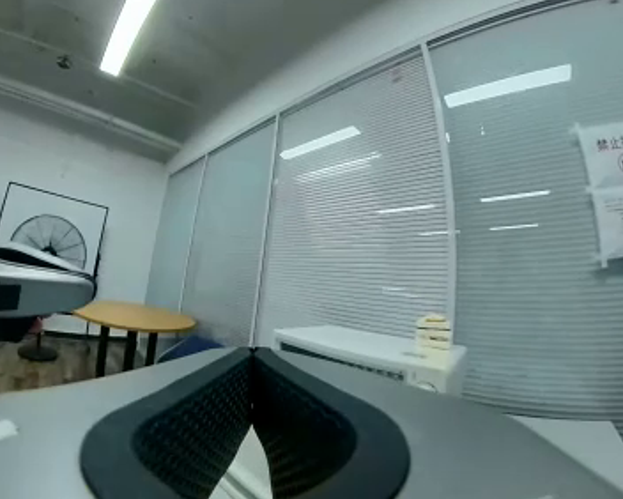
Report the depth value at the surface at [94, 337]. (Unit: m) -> 2.48
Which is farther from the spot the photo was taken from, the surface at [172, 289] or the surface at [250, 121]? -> surface at [172, 289]
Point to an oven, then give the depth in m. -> [370, 347], 0.58 meters
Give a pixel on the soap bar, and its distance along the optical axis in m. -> Soap bar not visible
